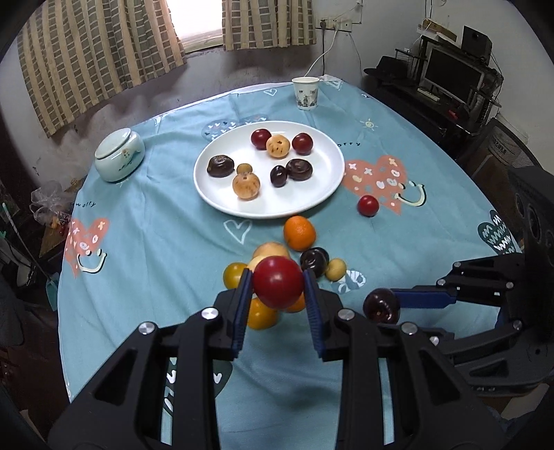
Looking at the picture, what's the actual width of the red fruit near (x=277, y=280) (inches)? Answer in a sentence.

In reality, the red fruit near (x=277, y=280) is 1.2 in wide.

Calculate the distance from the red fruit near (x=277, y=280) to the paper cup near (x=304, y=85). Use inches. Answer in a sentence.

distance from the red fruit near (x=277, y=280) to the paper cup near (x=304, y=85) is roughly 19.9 in

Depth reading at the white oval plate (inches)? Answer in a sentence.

Along the camera's viewing axis, the white oval plate is 12.7 in out.

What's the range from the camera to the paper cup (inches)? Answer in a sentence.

From the viewpoint of this photo, the paper cup is 17.7 in away.

